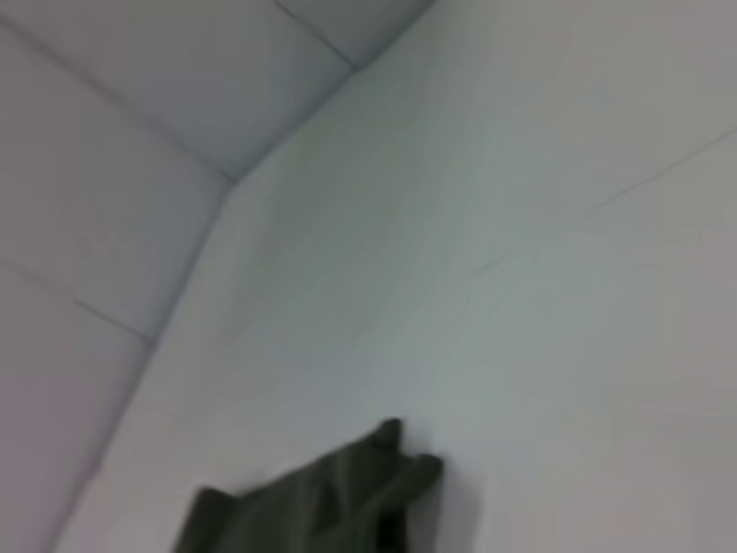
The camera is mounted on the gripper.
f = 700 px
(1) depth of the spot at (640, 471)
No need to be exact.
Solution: ~12 inches
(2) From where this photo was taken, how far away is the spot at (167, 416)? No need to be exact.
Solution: ~34 inches
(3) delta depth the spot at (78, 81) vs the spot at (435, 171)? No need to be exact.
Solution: ~21 inches
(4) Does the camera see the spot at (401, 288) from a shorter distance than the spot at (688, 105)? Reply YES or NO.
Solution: NO
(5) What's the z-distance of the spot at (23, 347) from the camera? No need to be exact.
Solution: ~39 inches
